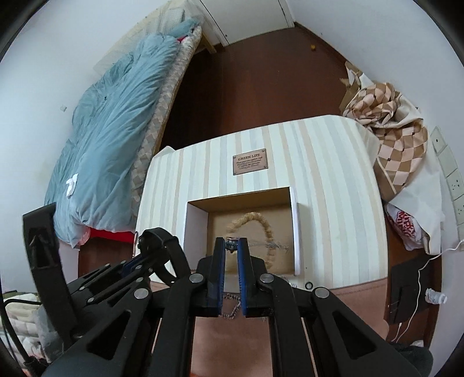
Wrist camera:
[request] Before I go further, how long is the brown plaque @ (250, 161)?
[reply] 72 mm
